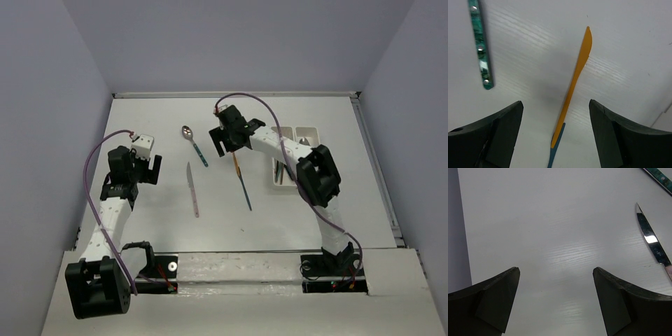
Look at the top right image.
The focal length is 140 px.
**Work out how far left or right the orange blade @ <576, 78> is from the claw.
a) right 28 millimetres
b) left 28 millimetres**
a

**Would moving the gripper 80 millimetres in its pointing direction leave it still before the orange blade @ <576, 78>?
a) Yes
b) No**
b

